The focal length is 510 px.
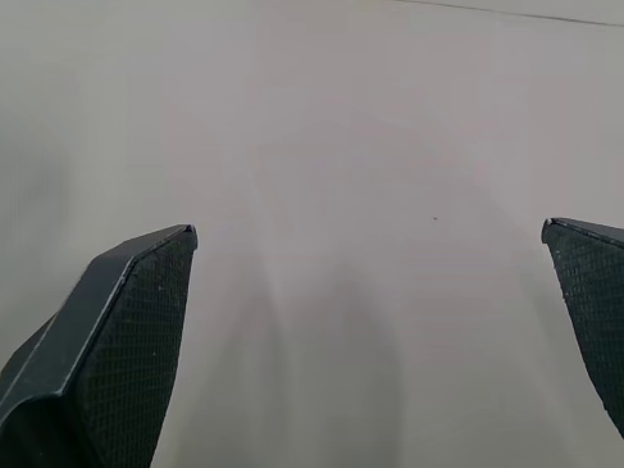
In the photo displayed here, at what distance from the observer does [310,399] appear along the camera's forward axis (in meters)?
0.120

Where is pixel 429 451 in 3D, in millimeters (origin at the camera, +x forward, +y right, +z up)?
(114, 26, -49)

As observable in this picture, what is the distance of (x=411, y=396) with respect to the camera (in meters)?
0.123

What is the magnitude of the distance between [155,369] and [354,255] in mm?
83

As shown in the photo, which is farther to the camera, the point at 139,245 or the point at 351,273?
the point at 351,273

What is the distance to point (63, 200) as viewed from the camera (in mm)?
150

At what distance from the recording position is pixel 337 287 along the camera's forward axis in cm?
14.2

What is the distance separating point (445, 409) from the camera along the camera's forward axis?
12.0 centimetres

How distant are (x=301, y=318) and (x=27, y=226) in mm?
81

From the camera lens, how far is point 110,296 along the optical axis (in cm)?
6.8

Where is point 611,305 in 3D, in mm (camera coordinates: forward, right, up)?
(79, 47, -11)

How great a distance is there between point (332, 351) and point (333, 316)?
0.035 feet

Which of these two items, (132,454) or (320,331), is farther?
(320,331)

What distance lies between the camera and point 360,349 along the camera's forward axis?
0.429ft

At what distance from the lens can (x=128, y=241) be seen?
0.287 ft

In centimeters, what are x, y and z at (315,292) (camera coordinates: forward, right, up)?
(14.1, 0.1, -1.6)

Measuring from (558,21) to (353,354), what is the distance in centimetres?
28.0

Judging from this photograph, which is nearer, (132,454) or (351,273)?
(132,454)

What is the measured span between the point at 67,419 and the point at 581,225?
8.9 cm

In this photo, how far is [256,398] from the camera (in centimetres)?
11.8
